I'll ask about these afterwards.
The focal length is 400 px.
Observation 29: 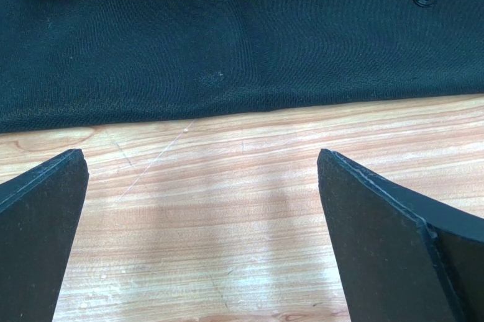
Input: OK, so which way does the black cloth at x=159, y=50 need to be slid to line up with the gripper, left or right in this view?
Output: right
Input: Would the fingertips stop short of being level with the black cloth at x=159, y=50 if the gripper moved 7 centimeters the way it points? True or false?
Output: true
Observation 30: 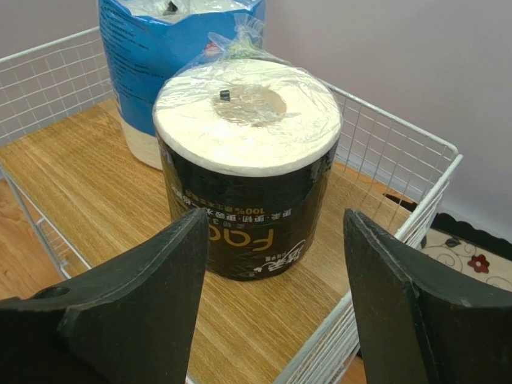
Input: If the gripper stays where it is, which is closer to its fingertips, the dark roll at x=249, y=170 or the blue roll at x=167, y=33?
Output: dark roll
